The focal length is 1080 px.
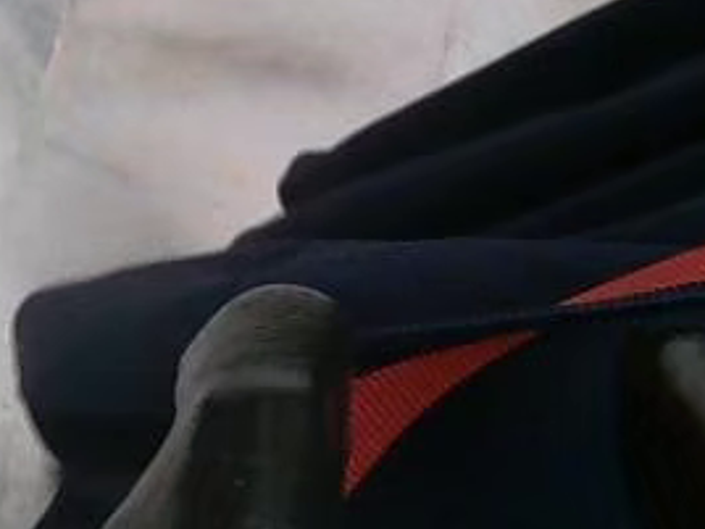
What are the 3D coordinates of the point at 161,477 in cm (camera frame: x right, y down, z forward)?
(-1.2, 1.4, 7.0)

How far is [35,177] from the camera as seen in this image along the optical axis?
0.743 meters

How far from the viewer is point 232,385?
7.7cm

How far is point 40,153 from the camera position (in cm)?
74.9

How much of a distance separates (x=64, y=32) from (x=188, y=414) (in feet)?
2.470

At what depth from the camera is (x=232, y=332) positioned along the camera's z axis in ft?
0.289

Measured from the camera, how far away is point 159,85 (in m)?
0.807

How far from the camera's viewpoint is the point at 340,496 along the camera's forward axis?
73 mm

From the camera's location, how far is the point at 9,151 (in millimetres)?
739

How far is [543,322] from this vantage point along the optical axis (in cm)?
11.0

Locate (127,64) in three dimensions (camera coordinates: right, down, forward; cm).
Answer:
(-16.8, -15.0, 79.9)

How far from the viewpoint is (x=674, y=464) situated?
78mm

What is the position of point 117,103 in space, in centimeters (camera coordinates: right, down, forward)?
(-17.3, -11.9, 78.7)
